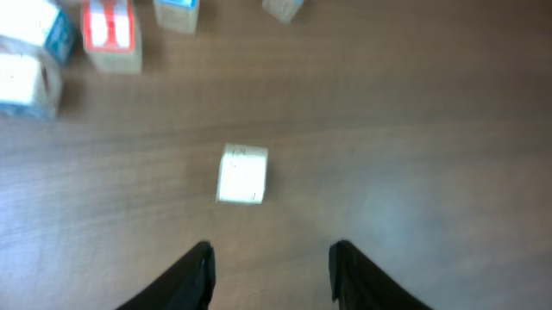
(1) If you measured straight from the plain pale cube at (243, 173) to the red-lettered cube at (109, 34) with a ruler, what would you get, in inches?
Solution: Around 5.1 inches.
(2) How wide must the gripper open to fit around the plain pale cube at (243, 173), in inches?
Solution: Around 1.3 inches.
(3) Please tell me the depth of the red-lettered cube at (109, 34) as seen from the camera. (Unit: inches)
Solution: Around 7.3 inches.
